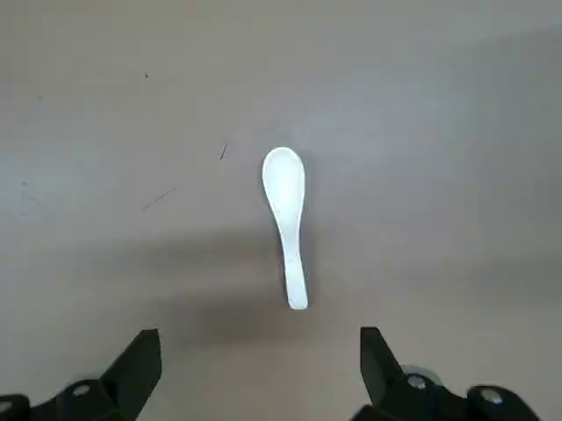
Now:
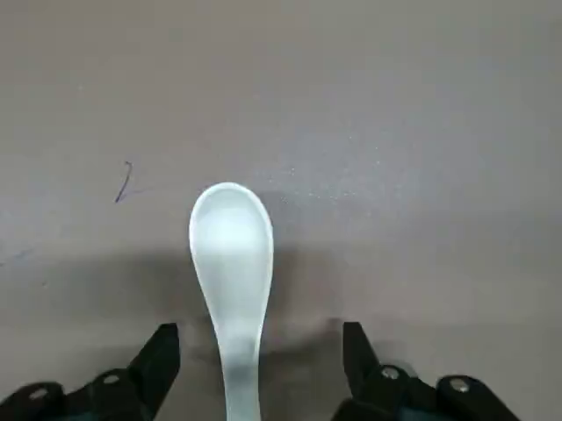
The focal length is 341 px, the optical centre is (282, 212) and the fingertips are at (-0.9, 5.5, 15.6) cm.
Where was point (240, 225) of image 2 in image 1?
[289, 173]
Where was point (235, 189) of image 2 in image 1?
[285, 151]
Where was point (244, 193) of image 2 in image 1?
[289, 153]
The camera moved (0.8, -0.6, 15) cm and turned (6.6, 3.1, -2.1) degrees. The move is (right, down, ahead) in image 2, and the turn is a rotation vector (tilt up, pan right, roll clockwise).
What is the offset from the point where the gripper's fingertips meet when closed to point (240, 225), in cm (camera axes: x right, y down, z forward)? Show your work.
Match in image 1: (289, 173)
Lens distortion: small
Without the rotation = (289, 173) rotated by (-6.6, -3.1, 2.1) degrees = (271, 212)
Parallax in x = 271 − 240 = 31 px
Pixels from centre = 271 − 282 = -11 px
Depth = (focal length × move right − pixels from centre × move ahead) / parallax = (341 × 0.8 − (-11) × 15) / 31 = (272.8 − (-165)) / 31 = 437.8 / 31 = 14.1 cm
Right of the camera = (x − centre x) × depth / focal length = (240 − 282) × 14.1 / 341 = -1.7 cm
Down from the camera = (y − centre y) × depth / focal length = (225 − 212) × 14.1 / 341 = 0.5 cm
Offset = (right, down, depth) − fingertips = (-1.7, 0.5, 14.1) − (-0.9, 5.5, 15.6) = (-0.8, -5.0, -1.5) cm
If I closed now, would that point be between the fingertips? no
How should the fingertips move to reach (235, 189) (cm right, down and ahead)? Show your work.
Match in image 1: (285, 151)
Lens distortion: small
Without the rotation = (285, 151) rotated by (-6.6, -3.1, 2.1) degrees = (268, 191)
Parallax in x = 268 − 235 = 33 px
Pixels from centre = 268 − 282 = -14 px
Depth = (focal length × move right − pixels from centre × move ahead) / parallax = (341 × 0.8 − (-14) × 15) / 33 = (272.8 − (-210)) / 33 = 482.8 / 33 = 14.6 cm
Right of the camera = (x − centre x) × depth / focal length = (235 − 282) × 14.6 / 341 = -2.0 cm
Down from the camera = (y − centre y) × depth / focal length = (189 − 212) × 14.6 / 341 = -1.0 cm
Offset = (right, down, depth) − fingertips = (-2.0, -1.0, 14.6) − (-0.9, 5.5, 15.6) = (-1.1, -6.5, -1.0) cm
If I closed now, would that point be between the fingertips? no
